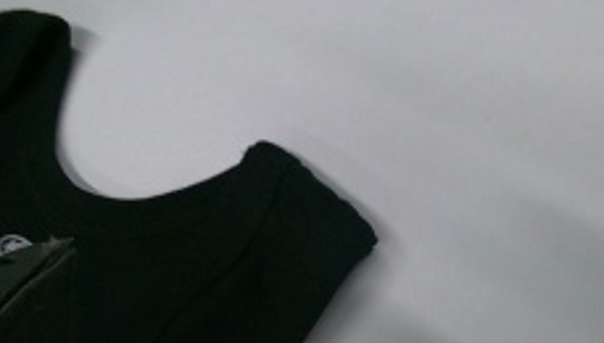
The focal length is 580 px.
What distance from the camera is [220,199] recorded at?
181 mm

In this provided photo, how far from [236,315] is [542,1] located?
5.66 inches

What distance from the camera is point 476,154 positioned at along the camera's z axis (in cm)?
17.3

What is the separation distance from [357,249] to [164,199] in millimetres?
67

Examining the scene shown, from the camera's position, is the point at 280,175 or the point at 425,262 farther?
the point at 280,175

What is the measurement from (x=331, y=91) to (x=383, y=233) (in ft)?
0.189

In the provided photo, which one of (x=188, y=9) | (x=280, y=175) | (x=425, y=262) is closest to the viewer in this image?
(x=425, y=262)

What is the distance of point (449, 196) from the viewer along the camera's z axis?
168 millimetres

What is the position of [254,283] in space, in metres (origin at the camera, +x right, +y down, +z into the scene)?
(-0.014, 0.032, 0.163)

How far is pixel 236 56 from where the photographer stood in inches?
8.56

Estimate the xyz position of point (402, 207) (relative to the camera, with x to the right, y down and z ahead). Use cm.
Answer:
(2.9, 1.1, 16.9)

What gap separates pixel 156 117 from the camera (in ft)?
0.691

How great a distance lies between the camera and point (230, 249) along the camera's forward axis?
17.0 centimetres

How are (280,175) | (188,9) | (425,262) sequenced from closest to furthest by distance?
(425,262) < (280,175) < (188,9)

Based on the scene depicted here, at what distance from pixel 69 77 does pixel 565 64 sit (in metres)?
0.183

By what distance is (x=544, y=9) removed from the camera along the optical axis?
19.6 centimetres

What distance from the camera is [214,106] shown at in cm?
20.7

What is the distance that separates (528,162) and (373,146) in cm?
4.6

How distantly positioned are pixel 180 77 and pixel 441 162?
10.4 cm

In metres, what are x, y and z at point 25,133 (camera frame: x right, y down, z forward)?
(-0.106, -0.014, 0.217)

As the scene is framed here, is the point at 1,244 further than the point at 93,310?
Yes

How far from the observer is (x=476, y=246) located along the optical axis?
15.8cm

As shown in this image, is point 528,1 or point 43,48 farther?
point 43,48
